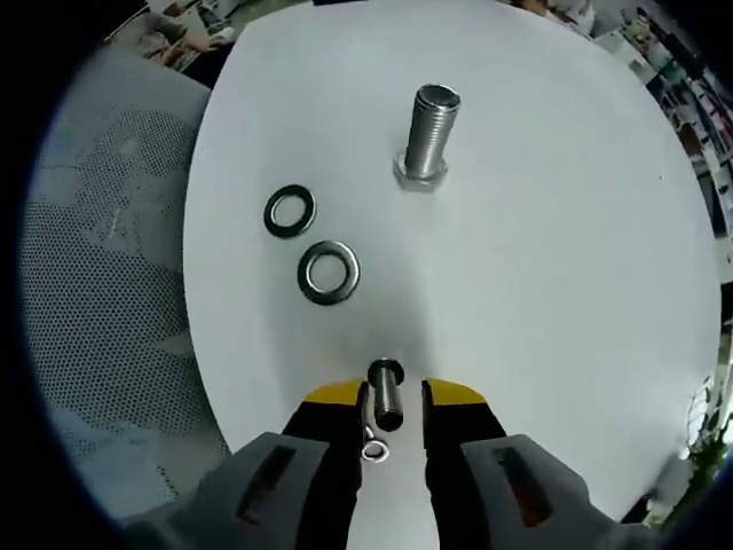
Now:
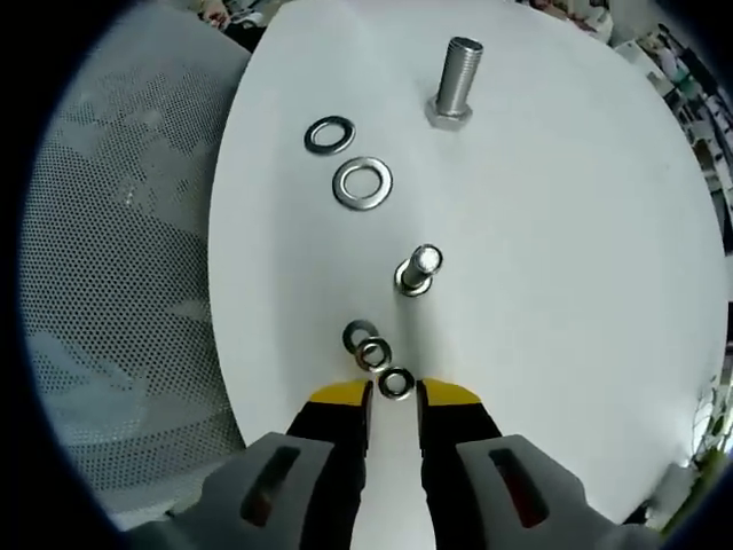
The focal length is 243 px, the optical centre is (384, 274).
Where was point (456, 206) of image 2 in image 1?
[429, 292]
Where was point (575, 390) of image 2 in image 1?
[551, 437]
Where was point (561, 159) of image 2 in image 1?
[548, 207]
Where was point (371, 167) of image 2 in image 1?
[337, 253]
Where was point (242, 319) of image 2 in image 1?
[235, 403]
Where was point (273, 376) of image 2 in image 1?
hidden
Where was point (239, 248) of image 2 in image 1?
[220, 339]
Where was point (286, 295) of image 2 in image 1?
[271, 386]
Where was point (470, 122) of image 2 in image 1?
[446, 177]
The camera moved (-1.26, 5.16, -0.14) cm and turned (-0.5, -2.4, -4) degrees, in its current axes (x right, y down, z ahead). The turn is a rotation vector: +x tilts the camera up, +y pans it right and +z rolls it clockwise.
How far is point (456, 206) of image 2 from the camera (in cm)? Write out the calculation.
Same point in image 1: (429, 292)
Lens distortion: small
Without the rotation = (429, 292) rotated by (0.5, 2.4, 4) degrees = (438, 293)
Shift in y = 293 − 206 = 87 px
Pixels from centre = 293 − 274 = 19 px
Depth = (focal length × move down − pixels from centre × move ahead) ÷ shift = (243 × 5.16 − 19 × (-0.14)) ÷ 87 = (1253.88 − (-2.66)) ÷ 87 = 1256.54 ÷ 87 = 14.4 cm
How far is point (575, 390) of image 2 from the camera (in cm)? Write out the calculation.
Same point in image 1: (551, 437)
Lens distortion: too large to triangulate
Depth by eye ≈ 12.1 cm
